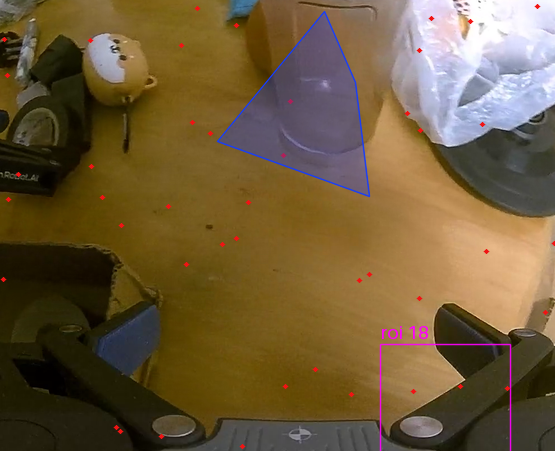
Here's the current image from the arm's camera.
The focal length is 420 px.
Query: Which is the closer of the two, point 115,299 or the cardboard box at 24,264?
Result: Point 115,299
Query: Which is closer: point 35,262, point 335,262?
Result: Point 35,262
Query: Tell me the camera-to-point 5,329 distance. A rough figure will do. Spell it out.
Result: Twenty-five centimetres
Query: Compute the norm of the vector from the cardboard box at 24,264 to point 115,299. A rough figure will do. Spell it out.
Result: Nine centimetres
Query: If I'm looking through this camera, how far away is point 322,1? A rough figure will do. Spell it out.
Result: Sixteen centimetres
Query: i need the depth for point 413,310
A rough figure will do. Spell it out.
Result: Twenty-five centimetres
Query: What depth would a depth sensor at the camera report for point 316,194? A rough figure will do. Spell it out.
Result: Twenty-nine centimetres
